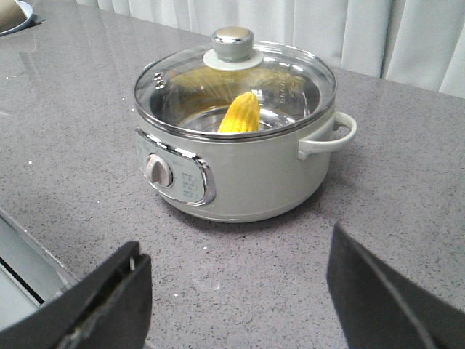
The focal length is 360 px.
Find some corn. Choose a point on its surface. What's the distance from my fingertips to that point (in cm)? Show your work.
Where the fingertips would meet: pixel (239, 264), depth: about 11.7 cm
Corn: pixel (241, 118), depth: about 44.9 cm
Ahead = object depth - fingertip depth = 44.9 - 11.7 = 33.2 cm
Right of the fingertips: about 1.1 cm
Down from the fingertips: about -9.2 cm
Straight-line distance = sqrt(ahead^2 + right^2 + down^2) = sqrt(33.2^2 + 1.1^2 + (-9.2)^2) = 34.5 cm
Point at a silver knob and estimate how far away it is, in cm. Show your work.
Position in the image: (231, 41)
Opposite edges: (212, 44), (252, 44)
Size in pixels = 252 - 212 = 40 px
Actual size: about 4.4 cm
Distance from the camera = focal length * actual size / size in pixels = 360 * 4.4 / 40 = 39.6 cm
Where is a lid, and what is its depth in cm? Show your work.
Position in the image: (228, 69)
Opposite edges: (136, 83), (336, 83)
Size in pixels = 336 - 136 = 200 px
Actual size: about 23.7 cm
Distance from the camera = focal length * actual size / size in pixels = 360 * 23.7 / 200 = 42.7 cm
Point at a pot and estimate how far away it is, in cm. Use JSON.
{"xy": [235, 177], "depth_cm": 36.4}
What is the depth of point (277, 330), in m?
0.334
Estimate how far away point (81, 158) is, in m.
0.556
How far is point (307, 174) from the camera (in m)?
0.396
